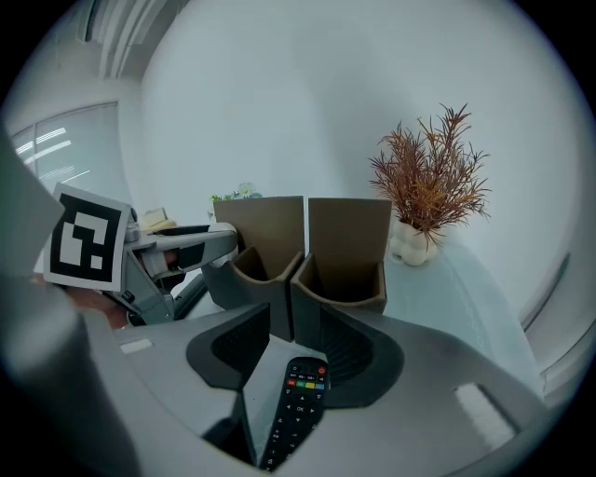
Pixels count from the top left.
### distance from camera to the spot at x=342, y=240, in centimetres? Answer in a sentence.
The z-distance from the camera to the spot at x=342, y=240 is 14.0 cm.

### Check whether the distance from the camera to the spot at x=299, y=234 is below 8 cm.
no

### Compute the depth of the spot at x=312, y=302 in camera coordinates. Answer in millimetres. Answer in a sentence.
The distance from the camera to the spot at x=312, y=302 is 118 mm.

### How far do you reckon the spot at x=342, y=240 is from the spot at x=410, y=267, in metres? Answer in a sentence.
The Euclidean distance from the spot at x=342, y=240 to the spot at x=410, y=267 measures 0.221 m.

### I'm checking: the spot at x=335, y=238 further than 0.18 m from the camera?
no

